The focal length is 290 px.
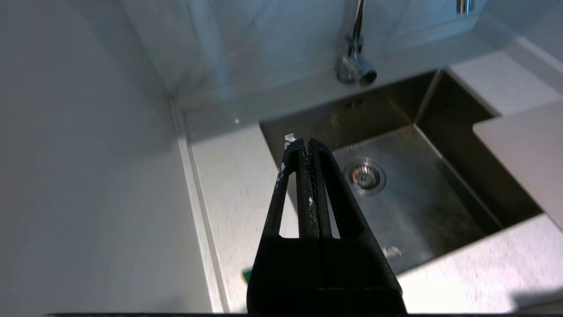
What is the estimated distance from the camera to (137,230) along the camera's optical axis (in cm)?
28.1

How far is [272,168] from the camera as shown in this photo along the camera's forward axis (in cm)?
59.8

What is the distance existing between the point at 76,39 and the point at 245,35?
36.6 cm

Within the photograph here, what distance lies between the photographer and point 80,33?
293mm

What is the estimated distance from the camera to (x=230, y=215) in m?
0.540

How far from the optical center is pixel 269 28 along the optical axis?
1.961 feet

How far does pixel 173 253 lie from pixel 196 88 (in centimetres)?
41.4

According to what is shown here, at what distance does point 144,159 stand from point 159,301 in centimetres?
16.7

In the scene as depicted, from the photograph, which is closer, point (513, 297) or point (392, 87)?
point (513, 297)

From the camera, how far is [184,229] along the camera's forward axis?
42.7 cm

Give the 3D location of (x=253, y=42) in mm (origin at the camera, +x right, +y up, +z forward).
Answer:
(-62, 255, 611)

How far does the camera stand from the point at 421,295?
445 millimetres

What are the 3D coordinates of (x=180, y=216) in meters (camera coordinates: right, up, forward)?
(-0.151, -0.082, 0.428)

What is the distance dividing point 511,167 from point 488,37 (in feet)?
1.442

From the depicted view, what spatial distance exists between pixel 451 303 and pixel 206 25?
63.9cm

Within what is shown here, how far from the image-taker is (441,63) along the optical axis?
2.465ft

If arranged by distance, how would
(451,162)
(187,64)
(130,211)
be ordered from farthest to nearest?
(451,162), (187,64), (130,211)

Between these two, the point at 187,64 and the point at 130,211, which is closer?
the point at 130,211

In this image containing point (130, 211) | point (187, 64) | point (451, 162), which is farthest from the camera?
point (451, 162)

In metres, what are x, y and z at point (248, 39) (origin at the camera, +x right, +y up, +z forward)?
(-0.071, 0.258, 0.599)

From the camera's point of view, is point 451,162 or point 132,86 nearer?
point 132,86

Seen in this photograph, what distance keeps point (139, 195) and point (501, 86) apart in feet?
2.681

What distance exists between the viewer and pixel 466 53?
76.8 centimetres
